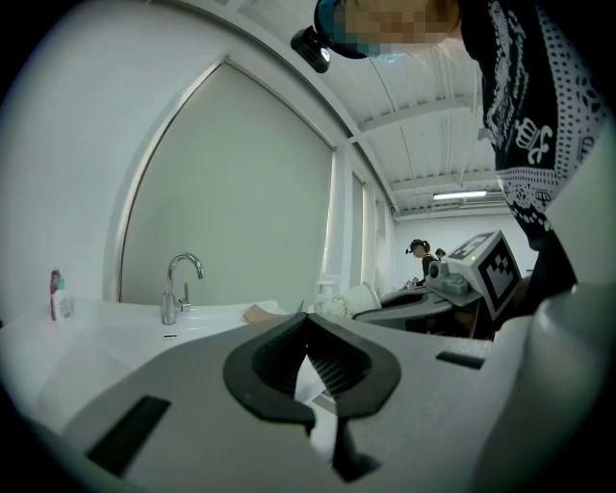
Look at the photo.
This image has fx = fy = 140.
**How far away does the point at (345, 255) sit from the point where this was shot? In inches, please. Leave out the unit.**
61.2

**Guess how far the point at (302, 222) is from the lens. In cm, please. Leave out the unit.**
131.5

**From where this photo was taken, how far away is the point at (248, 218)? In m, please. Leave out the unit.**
0.885

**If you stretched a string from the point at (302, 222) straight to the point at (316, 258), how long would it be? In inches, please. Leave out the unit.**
15.6

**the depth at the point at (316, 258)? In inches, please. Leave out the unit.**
57.3

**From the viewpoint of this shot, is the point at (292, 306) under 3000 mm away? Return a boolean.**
True

